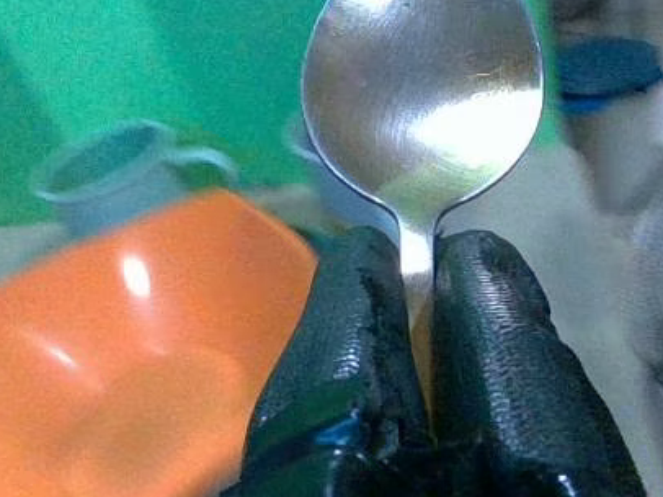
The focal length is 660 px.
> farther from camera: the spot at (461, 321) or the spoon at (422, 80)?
The spoon at (422, 80).
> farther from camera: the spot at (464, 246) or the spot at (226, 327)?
The spot at (226, 327).
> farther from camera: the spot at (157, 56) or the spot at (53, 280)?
The spot at (157, 56).
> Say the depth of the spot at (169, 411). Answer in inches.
Approximately 12.3 inches.
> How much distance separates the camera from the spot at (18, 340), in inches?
Approximately 12.4 inches.
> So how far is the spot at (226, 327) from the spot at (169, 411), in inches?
Approximately 1.8 inches.
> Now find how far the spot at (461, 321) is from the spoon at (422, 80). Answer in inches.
Approximately 2.2 inches.
